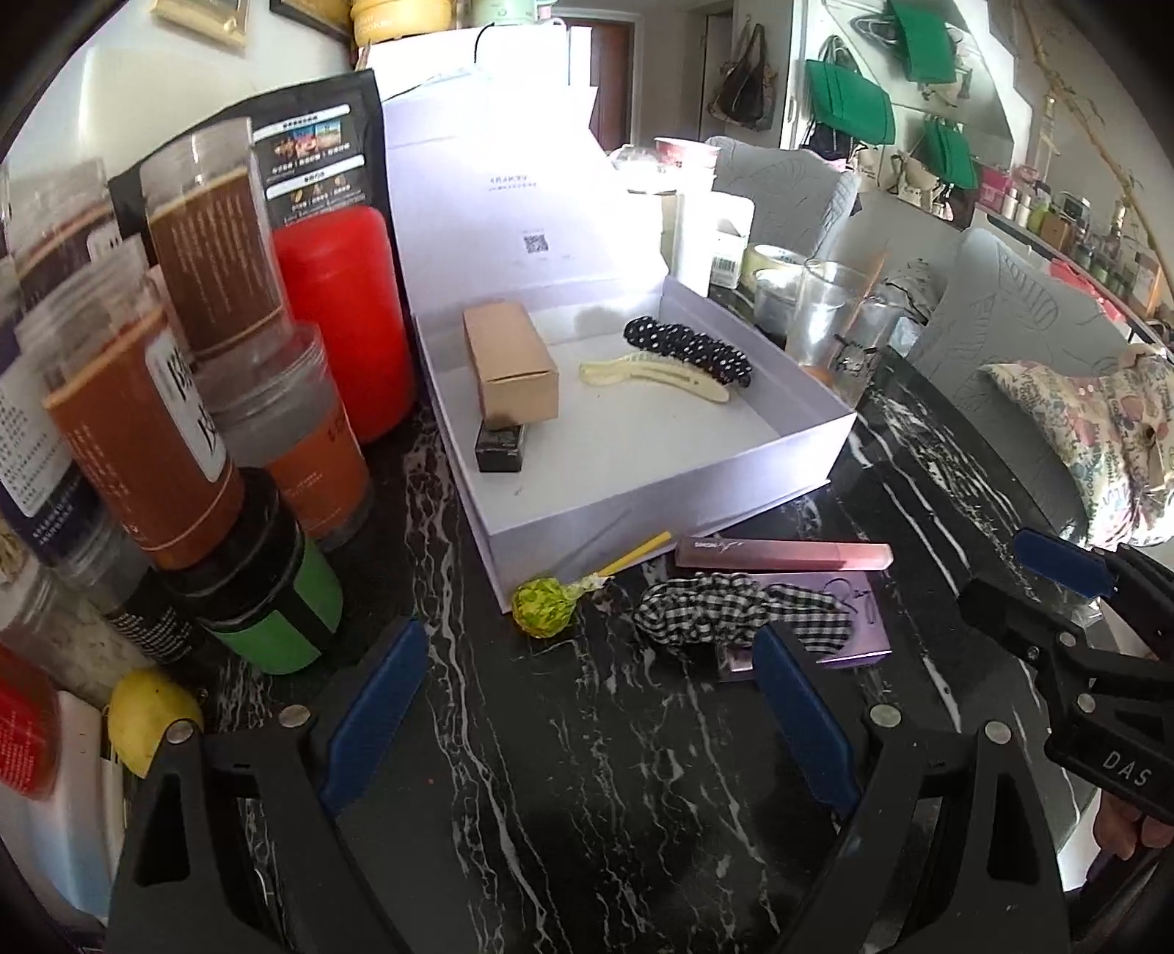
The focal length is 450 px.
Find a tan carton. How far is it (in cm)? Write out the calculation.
Position in the image: (511, 360)
Edges: (474, 370), (549, 355)
Apparent size = sqrt((549 - 474)^2 + (370 - 355)^2) = 76 px
Actual size: about 4.4 cm
Distance from the camera = focal length * actual size / apparent size = 450 * 4.4 / 76 = 26.1 cm
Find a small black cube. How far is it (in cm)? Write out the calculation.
Position in the image: (501, 446)
Edges: (475, 448), (521, 448)
Apparent size = 521 - 475 = 46 px
Actual size: about 2.7 cm
Distance from the camera = focal length * actual size / apparent size = 450 * 2.7 / 46 = 26.4 cm
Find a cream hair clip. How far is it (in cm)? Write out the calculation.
Position in the image: (657, 376)
Edges: (582, 363), (722, 382)
Apparent size = sqrt((722 - 582)^2 + (382 - 363)^2) = 141 px
Actual size: about 10.3 cm
Distance from the camera = focal length * actual size / apparent size = 450 * 10.3 / 141 = 32.9 cm
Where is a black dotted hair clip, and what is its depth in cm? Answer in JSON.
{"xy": [690, 351], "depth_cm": 30.6}
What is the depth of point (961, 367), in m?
0.455
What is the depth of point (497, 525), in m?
0.241
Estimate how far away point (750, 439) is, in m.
0.297
